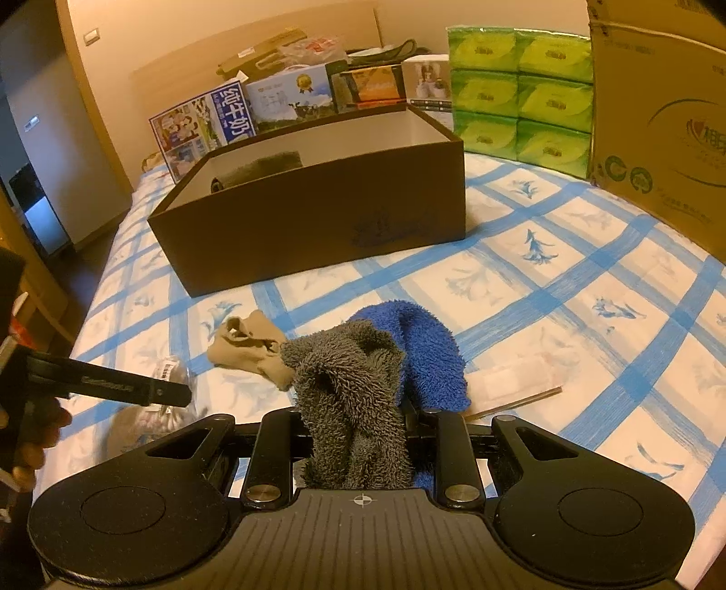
So how far away from us is pixel (526, 345) in this picture? Roughly is fine.
0.25 m

So how far away from us is pixel (632, 298) in this picture? Roughly is fine.
0.25 m

So how far away from us is pixel (475, 39) in this picture? Roughly is fine.
0.41 m

So how far away from us is pixel (193, 280) in this picture? Roughly is fine.
0.37 m

So how far away from us is pixel (306, 541) in this picture? Roughly is fine.
0.04 m

So how far away from us is pixel (374, 267) in this picture? Roughly is fine.
0.36 m

What distance separates pixel (124, 174) from the camera? Roughly is fine.
1.35 m

What's the spatial distance between pixel (193, 280) and pixel (124, 174)? Roughly is fine.
1.61 m

